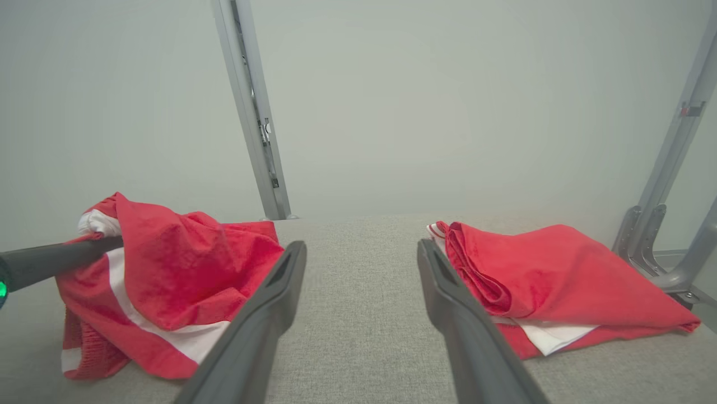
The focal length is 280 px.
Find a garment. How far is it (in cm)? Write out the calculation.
Position in the image: (155, 299)
Edge pixels: (149, 372), (178, 214)
Span in the image = √((178 - 149)² + (372 - 214)²) = 161 px
Physical span ≈ 12.5 cm
Depth = focal length · physical span / span in the image = 280 · 12.5 / 161 = 21.7 cm
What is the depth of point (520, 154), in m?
0.66
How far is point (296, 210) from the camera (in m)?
0.77
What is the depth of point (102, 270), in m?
0.20
